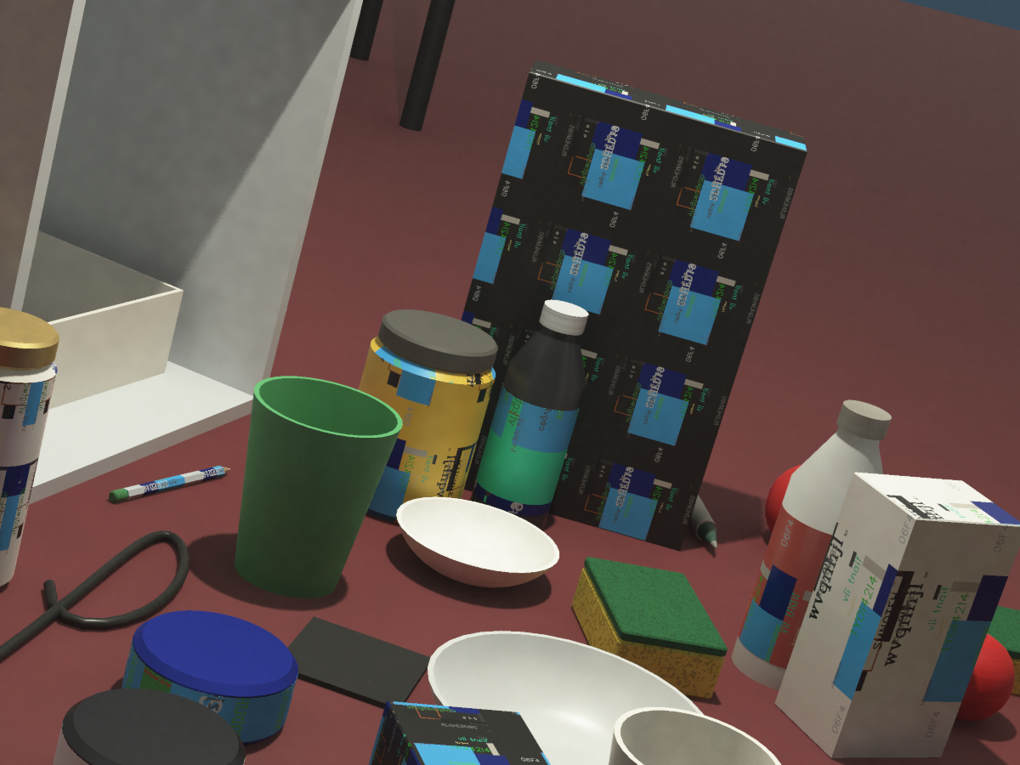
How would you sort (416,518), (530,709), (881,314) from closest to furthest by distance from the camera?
(530,709)
(416,518)
(881,314)

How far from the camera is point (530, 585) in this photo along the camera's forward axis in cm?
134.0

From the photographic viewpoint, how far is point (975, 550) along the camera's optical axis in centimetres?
120.3

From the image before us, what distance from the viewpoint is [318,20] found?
55.97 inches

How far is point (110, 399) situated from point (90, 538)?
202 millimetres

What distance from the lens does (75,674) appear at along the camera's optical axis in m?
1.075

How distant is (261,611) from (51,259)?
16.60 inches

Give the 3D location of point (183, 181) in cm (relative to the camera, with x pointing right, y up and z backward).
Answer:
(-22.9, 14.1, -148.5)

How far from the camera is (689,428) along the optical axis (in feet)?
4.723

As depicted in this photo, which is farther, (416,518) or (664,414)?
(664,414)

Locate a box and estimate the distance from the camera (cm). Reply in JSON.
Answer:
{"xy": [898, 616], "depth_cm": 119.7}

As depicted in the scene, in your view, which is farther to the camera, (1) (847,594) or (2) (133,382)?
(2) (133,382)

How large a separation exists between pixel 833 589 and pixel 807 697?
67 mm

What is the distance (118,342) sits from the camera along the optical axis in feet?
4.656

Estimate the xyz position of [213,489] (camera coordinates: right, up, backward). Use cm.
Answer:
(-18.9, -6.8, -134.9)

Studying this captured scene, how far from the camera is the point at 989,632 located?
4.554 ft

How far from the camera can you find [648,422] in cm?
144.1

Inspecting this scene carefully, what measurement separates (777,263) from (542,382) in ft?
3.503
